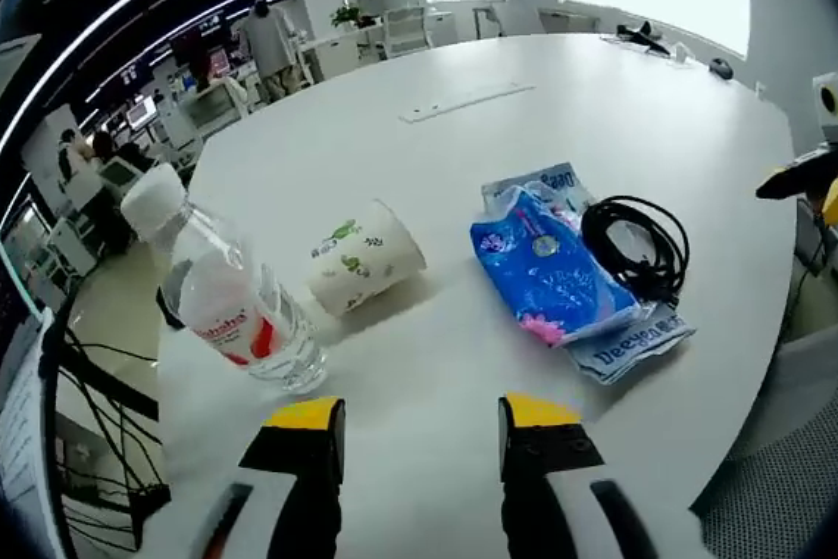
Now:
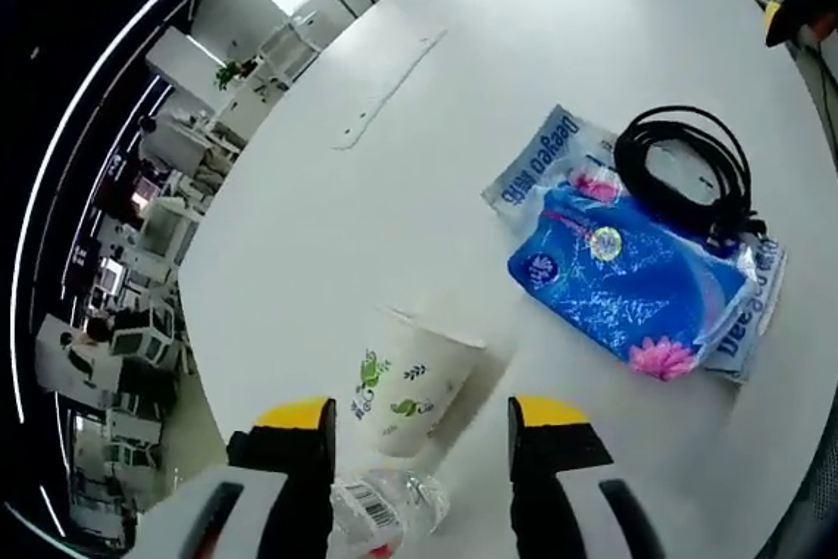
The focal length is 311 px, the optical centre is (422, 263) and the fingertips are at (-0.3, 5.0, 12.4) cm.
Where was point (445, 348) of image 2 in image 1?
[404, 241]
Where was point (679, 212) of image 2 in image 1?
[609, 258]
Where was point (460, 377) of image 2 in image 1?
[399, 273]
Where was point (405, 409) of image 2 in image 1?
[349, 264]
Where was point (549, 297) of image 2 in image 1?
[487, 260]
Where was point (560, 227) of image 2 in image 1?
[519, 222]
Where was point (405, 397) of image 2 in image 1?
[355, 255]
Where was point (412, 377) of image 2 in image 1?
[370, 244]
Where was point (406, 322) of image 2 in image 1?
[389, 211]
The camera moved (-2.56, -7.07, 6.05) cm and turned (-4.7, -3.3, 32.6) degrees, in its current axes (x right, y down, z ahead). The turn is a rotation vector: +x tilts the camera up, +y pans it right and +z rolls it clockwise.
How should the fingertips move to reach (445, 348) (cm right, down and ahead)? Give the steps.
Same point in image 1: (404, 241)
Lens distortion: small
Without the rotation = (404, 241) rotated by (4.7, 3.3, -32.6) degrees = (405, 225)
Shift in y = 225 - 348 = -123 px
Pixels from centre = 225 - 263 = -38 px
Depth = (focal length * move down - pixels from centre * move ahead) / shift = (311 * (-7.07) - (-38) * 6.05) / (-123) = (-2198.77 - (-229.9)) / (-123) = -1968.87 / (-123) = 16.0 cm
Right of the camera = (x - centre x) * depth / focal length = (445 - 422) * 16.0 / 311 = 1.2 cm
Down from the camera = (y - centre y) * depth / focal length = (348 - 263) * 16.0 / 311 = 4.4 cm
From the fingertips = (right, down, depth) - fingertips = (1.2, 4.4, 16.0) - (-0.3, 5.0, 12.4) = (1.5, -0.6, 3.6) cm
Between the fingers? no
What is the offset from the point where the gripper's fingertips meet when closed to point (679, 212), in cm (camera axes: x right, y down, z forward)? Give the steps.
Same point in image 1: (609, 258)
Lens distortion: too large to triangulate
Estimated depth ~ 13.3 cm
Right of the camera ~ 15.0 cm
Down from the camera ~ -3.0 cm
From the fingertips = (right, down, depth) - fingertips = (15.0, -3.0, 13.3) - (-0.3, 5.0, 12.4) = (15.3, -8.0, 0.9) cm
Between the fingers? no
